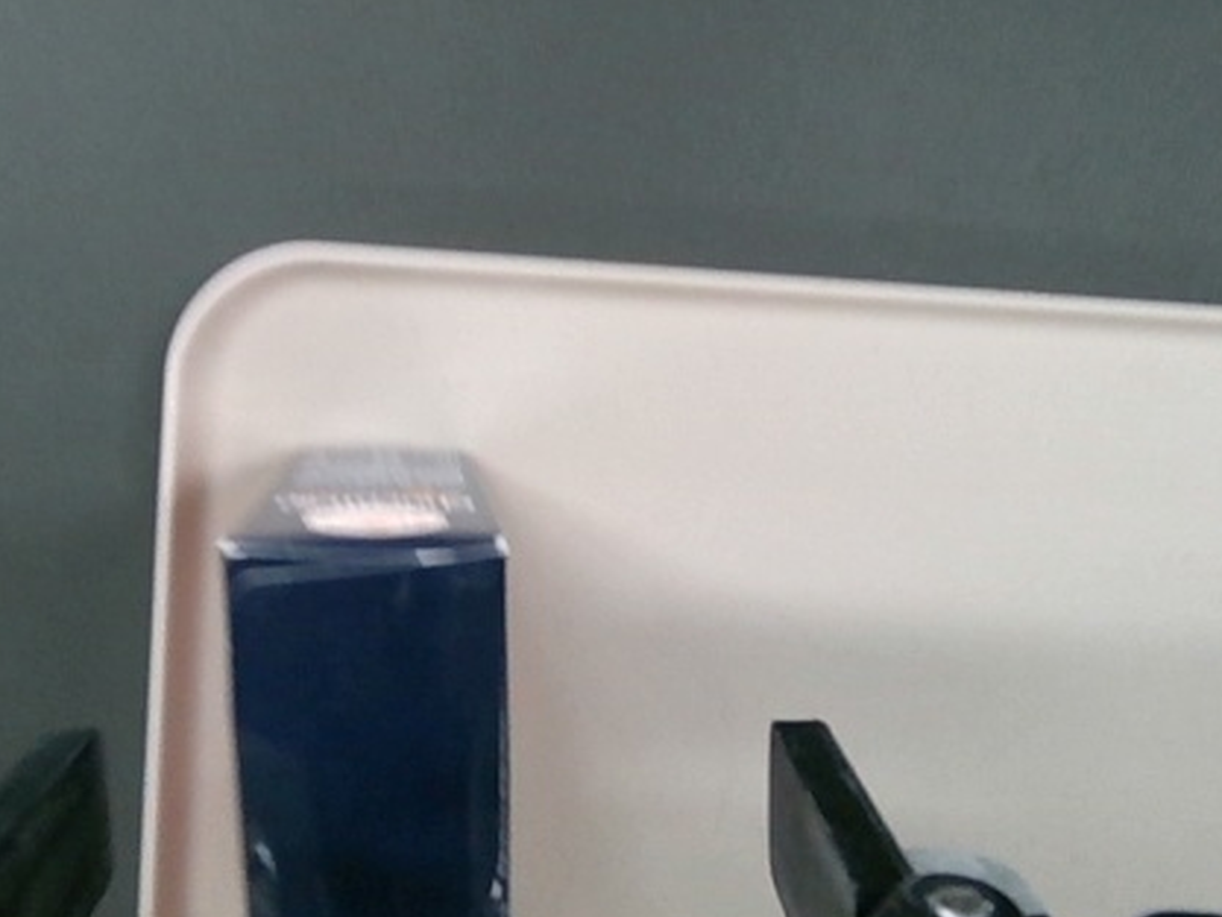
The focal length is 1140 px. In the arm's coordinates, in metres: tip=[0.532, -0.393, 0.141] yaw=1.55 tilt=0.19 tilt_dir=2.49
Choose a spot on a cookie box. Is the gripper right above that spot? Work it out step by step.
Cookie box: at (373, 757)
Spot straight below the gripper: (425, 704)
Error right in the image ≈ -0.008 m
Error up in the image ≈ -0.008 m
Image right, in the arm's axes = (cos(yaw), sin(yaw)) = (cos(1.55), sin(1.55)) = (0.021, 1.000)
Image up, in the arm's axes = (-sin(yaw), cos(yaw)) = (-1.000, 0.021)
Move = error right * image right + error up * image up = -0.008 * (0.021, 1.000) + (-0.008) * (-1.000, 0.021) = (0.008, -0.008) m
New position = tip + move = (0.532, -0.393) + (0.008, -0.008) = (0.540, -0.401) m
Length of the move = sqrt(0.008^2 + (-0.008)^2) = 0.011 m
Lined up (within 0.02 m)? 0.011 < 0.02, so yes
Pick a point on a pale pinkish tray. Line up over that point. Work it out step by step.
Pale pinkish tray: at (974, 520)
Spot straight below the gripper: (425, 704)
Error right in the image ≈ 0.155 m
Error up in the image ≈ 0.005 m
Image right, in the arm's axes = (cos(yaw), sin(yaw)) = (cos(1.55), sin(1.55)) = (0.021, 1.000)
Image up, in the arm's axes = (-sin(yaw), cos(yaw)) = (-1.000, 0.021)
Move = error right * image right + error up * image up = 0.155 * (0.021, 1.000) + 0.005 * (-1.000, 0.021) = (-0.002, 0.155) m
New position = tip + move = (0.532, -0.393) + (-0.002, 0.155) = (0.530, -0.238) m
Length of the move = sqrt((-0.002)^2 + 0.155^2) = 0.155 m
Lined up before the move (within 0.02 m)? 0.155 >= 0.02, so no
